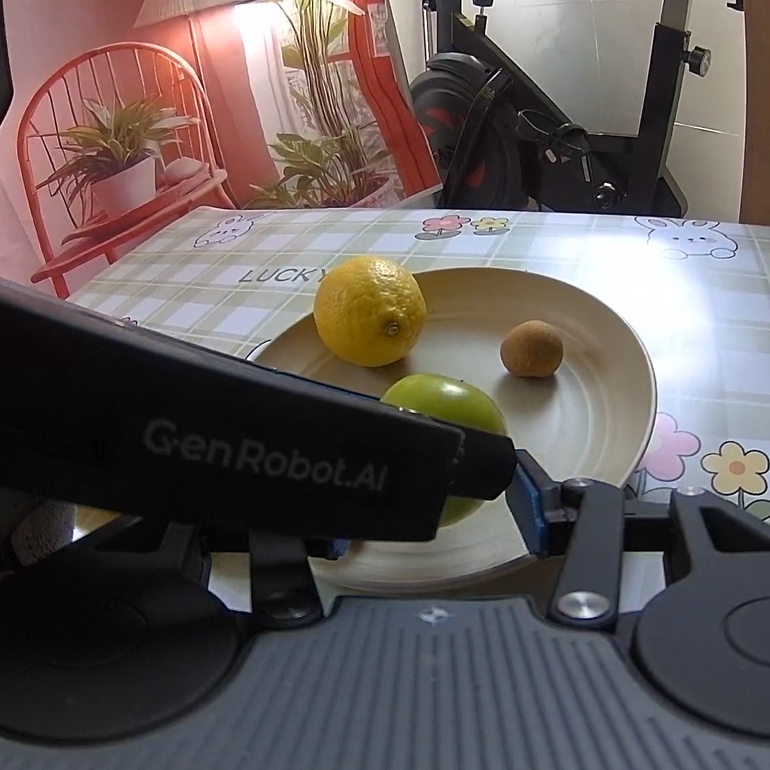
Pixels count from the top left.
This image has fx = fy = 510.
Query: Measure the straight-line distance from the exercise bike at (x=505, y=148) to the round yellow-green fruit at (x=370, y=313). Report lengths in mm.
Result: I'd say 988 millimeters.
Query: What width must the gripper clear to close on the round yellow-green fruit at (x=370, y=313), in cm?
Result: I'd estimate 5.5 centimeters.
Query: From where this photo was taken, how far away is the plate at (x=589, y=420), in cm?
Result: Depth: 20.3 centimeters.
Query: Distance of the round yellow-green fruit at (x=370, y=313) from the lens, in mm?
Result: The depth is 228 millimeters.
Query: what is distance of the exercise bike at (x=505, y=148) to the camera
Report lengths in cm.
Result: The depth is 109.9 centimeters.
